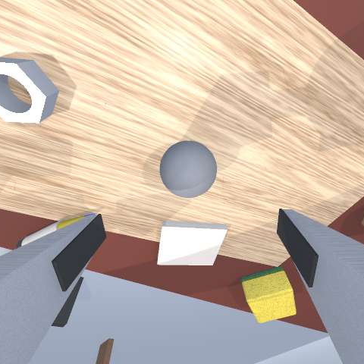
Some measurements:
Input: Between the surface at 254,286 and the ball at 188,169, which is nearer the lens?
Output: ball at 188,169
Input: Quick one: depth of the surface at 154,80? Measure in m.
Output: 0.133
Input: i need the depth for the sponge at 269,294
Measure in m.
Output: 0.261
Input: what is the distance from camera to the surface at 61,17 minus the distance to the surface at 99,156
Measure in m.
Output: -0.052
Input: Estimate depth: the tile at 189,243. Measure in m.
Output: 0.225
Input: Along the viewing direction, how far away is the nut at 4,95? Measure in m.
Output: 0.131
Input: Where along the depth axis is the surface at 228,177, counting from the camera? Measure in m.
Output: 0.182
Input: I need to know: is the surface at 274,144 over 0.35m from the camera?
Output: nope
